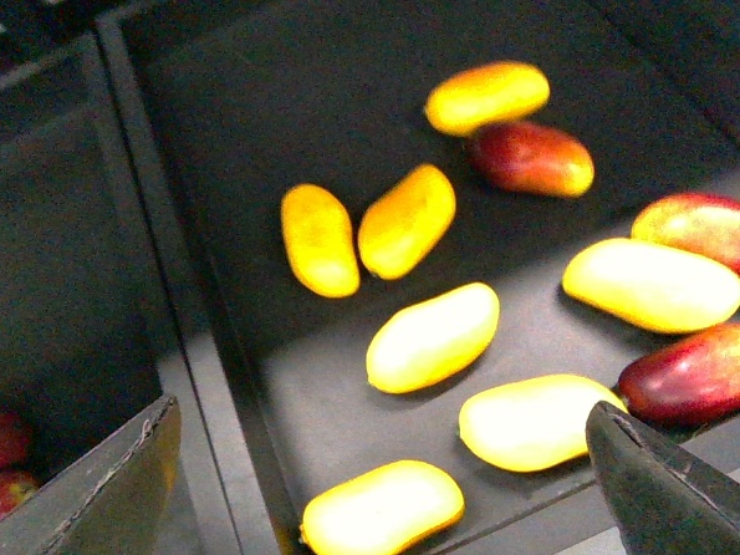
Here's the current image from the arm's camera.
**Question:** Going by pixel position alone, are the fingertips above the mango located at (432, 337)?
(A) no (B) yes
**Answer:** A

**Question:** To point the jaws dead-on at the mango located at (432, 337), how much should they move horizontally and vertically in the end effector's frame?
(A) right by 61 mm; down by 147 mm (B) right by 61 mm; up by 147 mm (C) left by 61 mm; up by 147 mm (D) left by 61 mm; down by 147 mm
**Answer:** A

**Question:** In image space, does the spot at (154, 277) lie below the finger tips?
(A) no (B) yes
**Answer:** A

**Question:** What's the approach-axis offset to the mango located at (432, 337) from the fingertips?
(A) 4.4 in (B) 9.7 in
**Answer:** B

